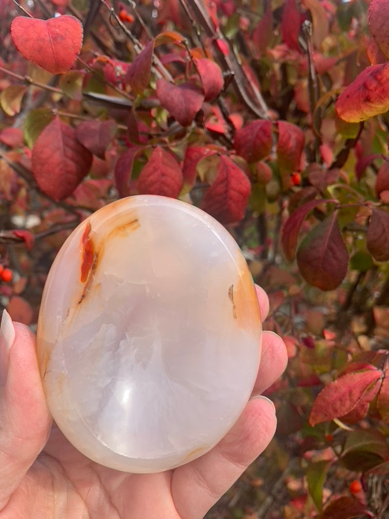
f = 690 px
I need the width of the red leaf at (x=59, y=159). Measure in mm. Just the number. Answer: 34
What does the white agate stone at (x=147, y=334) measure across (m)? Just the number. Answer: 0.080
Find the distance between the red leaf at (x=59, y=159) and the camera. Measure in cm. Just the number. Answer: 28.6
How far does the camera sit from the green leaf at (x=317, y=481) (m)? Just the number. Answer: 0.315
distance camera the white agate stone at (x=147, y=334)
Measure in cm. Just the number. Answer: 24.9
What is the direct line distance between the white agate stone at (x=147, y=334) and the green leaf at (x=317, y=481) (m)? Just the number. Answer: 0.124
